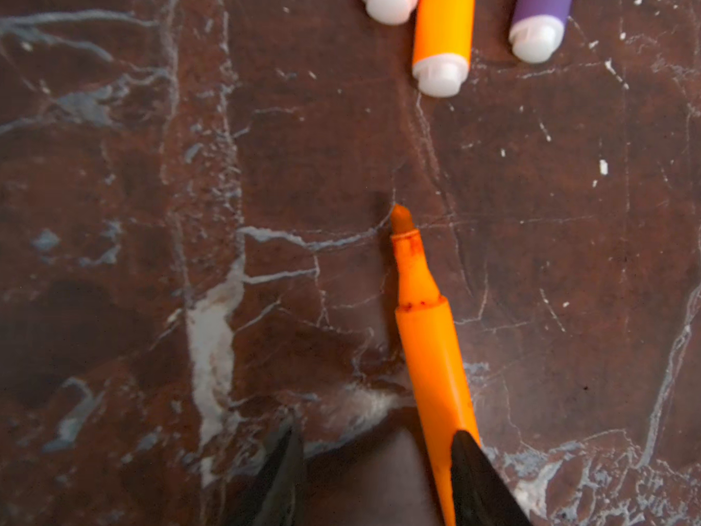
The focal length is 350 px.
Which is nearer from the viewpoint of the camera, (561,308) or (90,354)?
(90,354)

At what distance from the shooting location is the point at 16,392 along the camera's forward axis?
0.085 m

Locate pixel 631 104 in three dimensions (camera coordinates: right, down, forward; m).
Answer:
(0.105, -0.055, 0.121)

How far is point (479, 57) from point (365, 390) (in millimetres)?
101

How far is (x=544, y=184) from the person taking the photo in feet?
0.374

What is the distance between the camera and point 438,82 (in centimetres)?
9.2

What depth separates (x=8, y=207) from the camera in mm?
82

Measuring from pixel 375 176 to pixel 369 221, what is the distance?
12 mm

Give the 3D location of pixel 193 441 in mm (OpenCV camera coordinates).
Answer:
(-39, 42, 95)

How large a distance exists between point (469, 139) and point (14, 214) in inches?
4.56

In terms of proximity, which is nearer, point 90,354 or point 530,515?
point 90,354

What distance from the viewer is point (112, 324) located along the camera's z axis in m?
0.088

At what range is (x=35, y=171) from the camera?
82 mm

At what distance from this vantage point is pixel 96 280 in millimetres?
87

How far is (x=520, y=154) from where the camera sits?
11.1cm

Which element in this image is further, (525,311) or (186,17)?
(525,311)

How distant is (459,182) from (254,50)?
0.218ft
